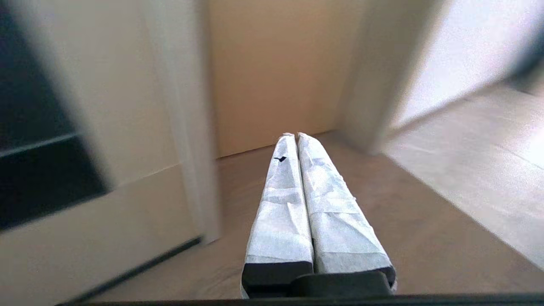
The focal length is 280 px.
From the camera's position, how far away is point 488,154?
140.2cm

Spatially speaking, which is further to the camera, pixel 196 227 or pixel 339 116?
pixel 339 116

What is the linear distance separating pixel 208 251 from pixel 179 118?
526 millimetres

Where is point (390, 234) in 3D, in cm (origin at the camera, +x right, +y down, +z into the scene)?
(44.2, 29.0, 101.9)

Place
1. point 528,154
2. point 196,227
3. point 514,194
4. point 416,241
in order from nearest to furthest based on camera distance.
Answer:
1. point 196,227
2. point 416,241
3. point 514,194
4. point 528,154

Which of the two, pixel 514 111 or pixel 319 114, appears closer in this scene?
pixel 319 114

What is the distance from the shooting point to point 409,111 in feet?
4.941

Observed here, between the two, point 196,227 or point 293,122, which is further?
point 293,122

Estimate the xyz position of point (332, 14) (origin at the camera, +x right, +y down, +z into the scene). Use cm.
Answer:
(21.9, -50.8, 98.0)

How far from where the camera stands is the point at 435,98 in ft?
5.308

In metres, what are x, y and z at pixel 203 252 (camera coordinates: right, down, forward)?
(-0.227, 0.322, 0.921)

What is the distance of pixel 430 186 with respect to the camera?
1210mm

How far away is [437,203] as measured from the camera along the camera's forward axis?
113.9 cm

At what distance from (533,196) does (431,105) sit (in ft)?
2.238

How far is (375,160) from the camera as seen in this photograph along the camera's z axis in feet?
4.311

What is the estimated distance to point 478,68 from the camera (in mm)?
1694

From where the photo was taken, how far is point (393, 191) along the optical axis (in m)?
1.171

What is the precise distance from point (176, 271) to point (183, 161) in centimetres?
41.2

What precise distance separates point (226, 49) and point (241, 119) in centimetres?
29.4

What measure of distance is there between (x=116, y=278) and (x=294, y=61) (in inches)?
36.55

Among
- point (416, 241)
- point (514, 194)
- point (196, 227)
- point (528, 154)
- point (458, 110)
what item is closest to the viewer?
point (196, 227)

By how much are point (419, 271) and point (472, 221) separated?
36.7 centimetres

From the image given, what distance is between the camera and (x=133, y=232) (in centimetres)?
73.4
